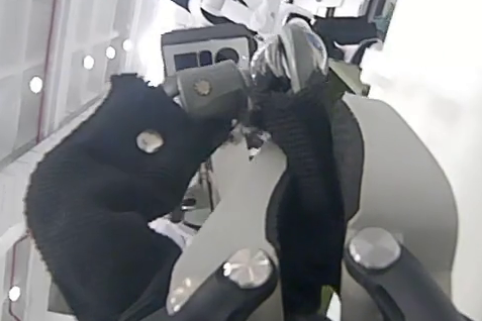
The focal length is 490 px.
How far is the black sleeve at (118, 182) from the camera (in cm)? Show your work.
Actual size ~ 5.3 cm
Opposite edges: (70, 306), (156, 87)
Size in pixels = sqrt((156 - 70)**2 + (306 - 87)**2) = 235 px
Distance from the camera = focal length * actual size / size in pixels = 490 * 5.3 / 235 = 11.1 cm
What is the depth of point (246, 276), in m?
0.083
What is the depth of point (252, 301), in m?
0.080
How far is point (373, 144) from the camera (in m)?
0.105
